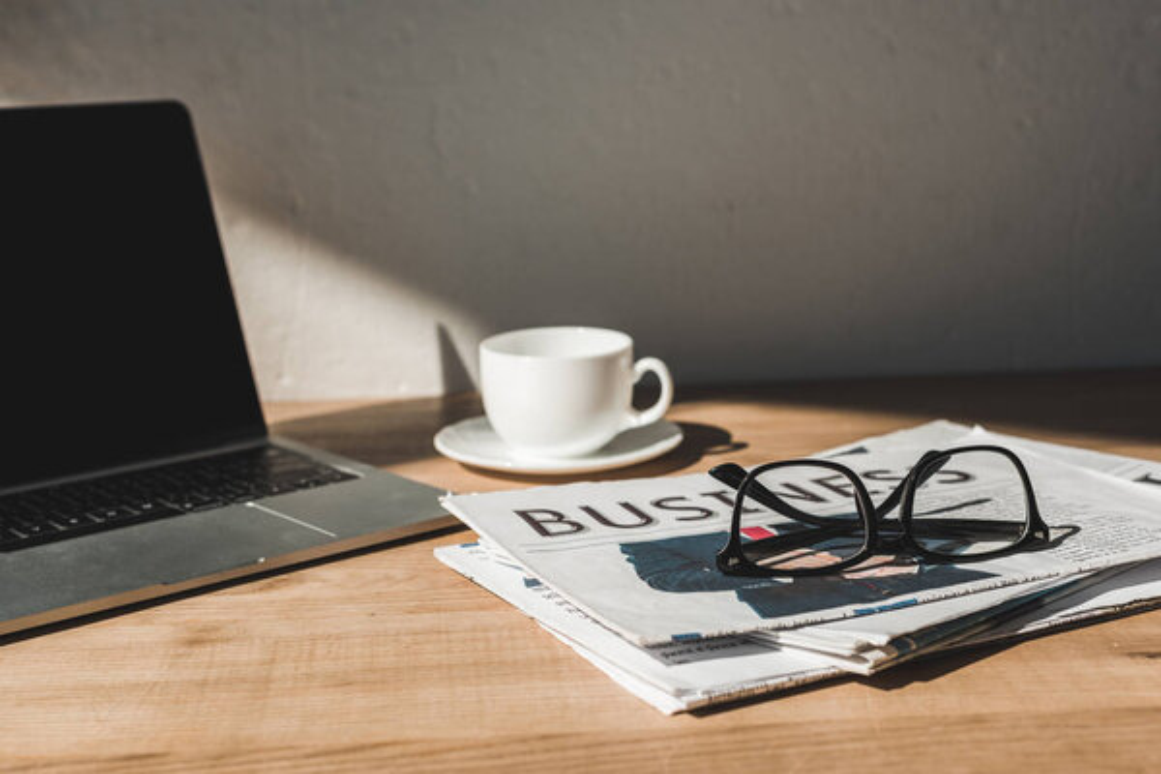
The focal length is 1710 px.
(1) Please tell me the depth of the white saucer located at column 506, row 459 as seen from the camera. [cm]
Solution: 93.4 cm
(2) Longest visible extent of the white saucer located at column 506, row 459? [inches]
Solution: 5.4 in
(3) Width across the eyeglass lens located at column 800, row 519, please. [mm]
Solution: 55 mm
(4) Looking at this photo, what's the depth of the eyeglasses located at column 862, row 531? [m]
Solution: 0.765 m
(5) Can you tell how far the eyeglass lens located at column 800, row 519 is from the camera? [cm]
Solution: 77.3 cm
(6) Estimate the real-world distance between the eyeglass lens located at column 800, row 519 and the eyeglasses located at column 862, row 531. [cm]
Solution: 2.8 cm
